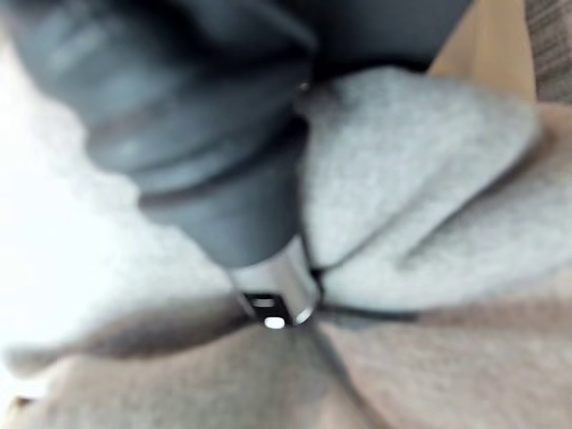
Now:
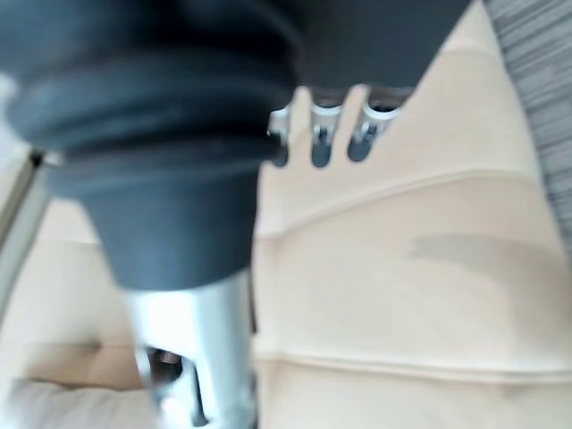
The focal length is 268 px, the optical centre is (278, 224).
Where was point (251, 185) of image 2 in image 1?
on the gripper
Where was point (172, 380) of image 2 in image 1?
moved
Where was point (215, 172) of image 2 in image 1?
on the gripper
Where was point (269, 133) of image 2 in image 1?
on the gripper
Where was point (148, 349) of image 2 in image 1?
on the gripper
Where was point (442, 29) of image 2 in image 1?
on the gripper
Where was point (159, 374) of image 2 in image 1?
on the gripper
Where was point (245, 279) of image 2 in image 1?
on the gripper
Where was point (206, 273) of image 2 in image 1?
on the gripper
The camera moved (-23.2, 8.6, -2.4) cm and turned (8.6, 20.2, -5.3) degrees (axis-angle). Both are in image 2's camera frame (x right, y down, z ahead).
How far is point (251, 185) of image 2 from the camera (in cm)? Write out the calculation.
Same point in image 1: it moves with the camera, so can't triangulate
Estimated depth ≈ 6.4 cm
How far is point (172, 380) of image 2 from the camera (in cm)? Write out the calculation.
Same point in image 1: it moved, so can't triangulate
Estimated depth ≈ 6.8 cm
